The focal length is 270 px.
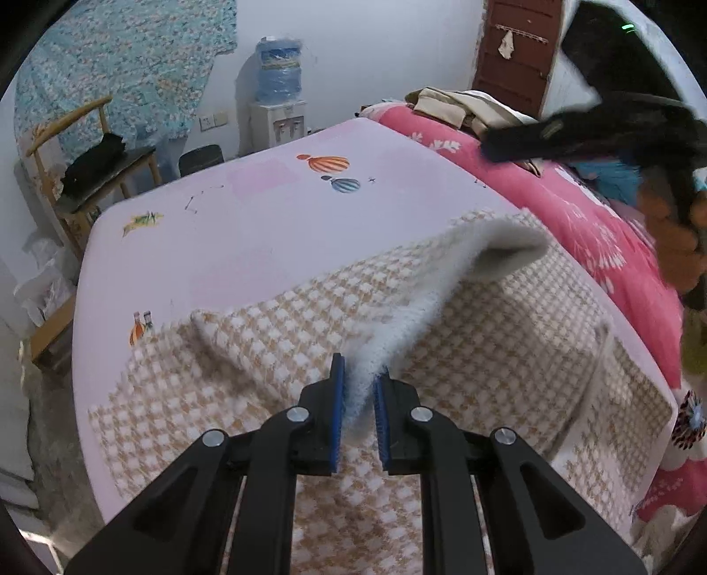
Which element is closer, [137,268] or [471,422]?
[471,422]

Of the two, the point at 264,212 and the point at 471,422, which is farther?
the point at 264,212

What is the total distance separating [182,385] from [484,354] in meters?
0.20

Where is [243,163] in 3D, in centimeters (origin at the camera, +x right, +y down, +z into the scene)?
(-18.1, -22.0, 38.2)

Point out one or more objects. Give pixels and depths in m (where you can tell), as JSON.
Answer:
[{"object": "pink bed sheet", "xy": [264, 230], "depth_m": 0.274}, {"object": "water dispenser", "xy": [278, 97]}, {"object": "pink quilt", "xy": [587, 226]}, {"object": "wooden chair", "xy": [132, 169]}, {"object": "large beige-and-white houndstooth garment", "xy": [477, 336], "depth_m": 0.174}]

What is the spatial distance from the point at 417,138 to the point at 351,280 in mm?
414

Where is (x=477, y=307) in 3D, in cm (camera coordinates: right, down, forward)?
(9.2, 0.7, 18.9)

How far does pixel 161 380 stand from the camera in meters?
0.14

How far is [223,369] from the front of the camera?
15.3 centimetres

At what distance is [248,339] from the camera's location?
0.15 m

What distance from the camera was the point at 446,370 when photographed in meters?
0.16

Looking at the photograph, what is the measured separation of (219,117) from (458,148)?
4.624 feet

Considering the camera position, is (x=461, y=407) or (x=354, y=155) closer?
(x=461, y=407)

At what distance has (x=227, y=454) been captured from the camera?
0.06 meters

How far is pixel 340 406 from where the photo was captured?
0.273ft

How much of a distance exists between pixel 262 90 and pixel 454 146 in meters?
1.28

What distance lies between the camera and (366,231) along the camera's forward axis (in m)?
0.28

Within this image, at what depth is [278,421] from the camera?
2.85 inches
